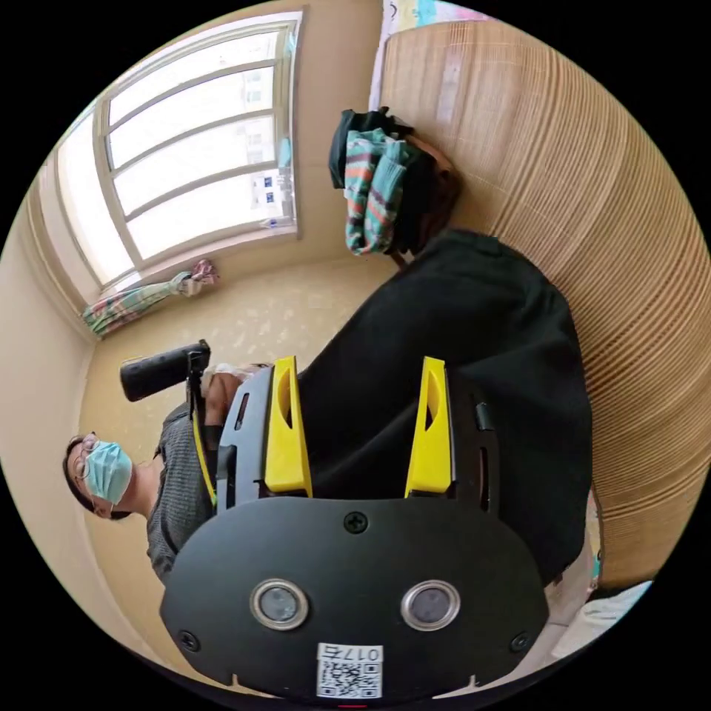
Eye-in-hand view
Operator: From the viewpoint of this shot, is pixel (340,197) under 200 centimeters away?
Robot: Yes
